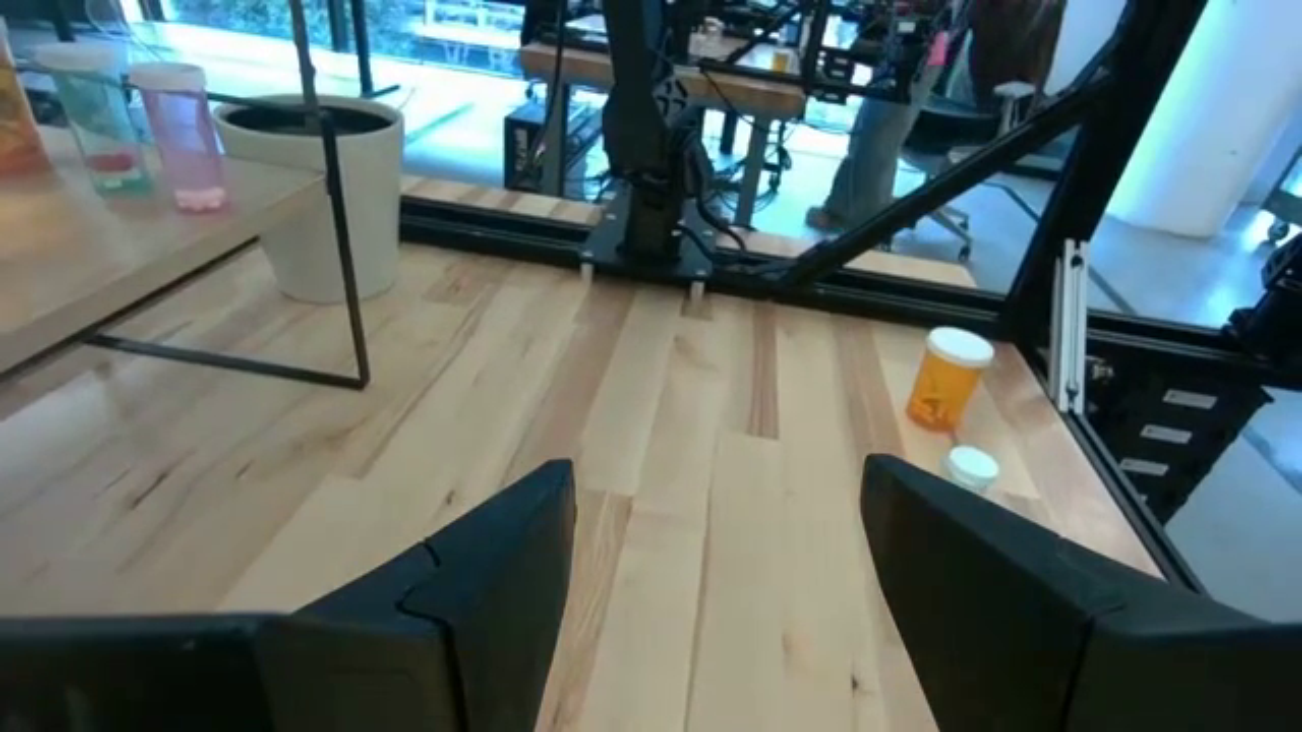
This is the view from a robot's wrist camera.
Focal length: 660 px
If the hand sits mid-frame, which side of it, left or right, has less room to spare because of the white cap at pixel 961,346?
right

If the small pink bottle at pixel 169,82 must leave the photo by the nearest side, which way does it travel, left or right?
left

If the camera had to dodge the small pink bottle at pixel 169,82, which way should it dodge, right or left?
right

